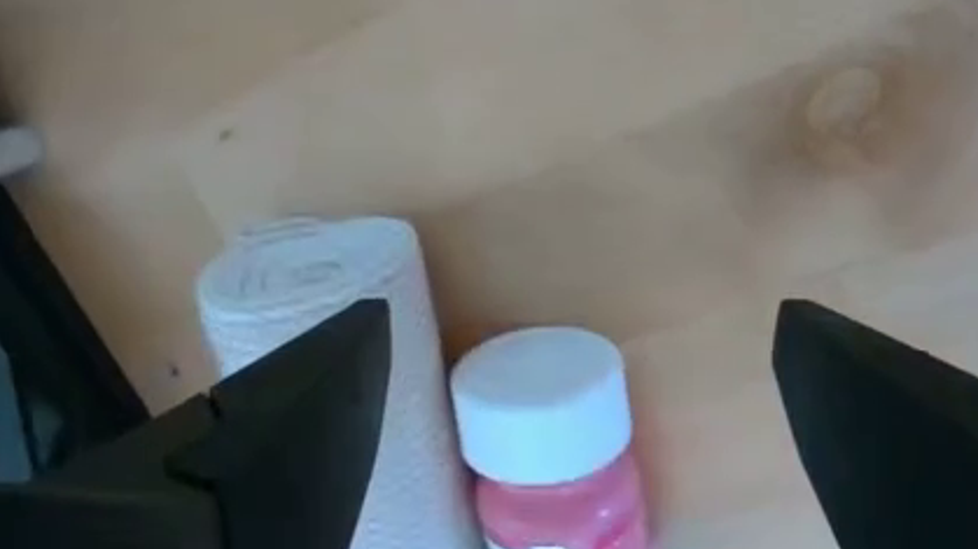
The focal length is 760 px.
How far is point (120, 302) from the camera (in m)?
0.21
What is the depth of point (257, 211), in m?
0.19
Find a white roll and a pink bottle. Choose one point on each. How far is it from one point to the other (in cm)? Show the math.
White roll: at (302, 265), depth ≈ 15.5 cm
Pink bottle: at (540, 379), depth ≈ 15.8 cm
Gap in the image plane ≈ 5.5 cm
Depth gap = 15.8 - 15.5 = 0.3 cm
Total distance = sqrt(gap in the image plane^2 + depth gap^2) = sqrt(5.5^2 + 0.3^2) = 5.5 cm
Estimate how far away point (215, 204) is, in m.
0.19
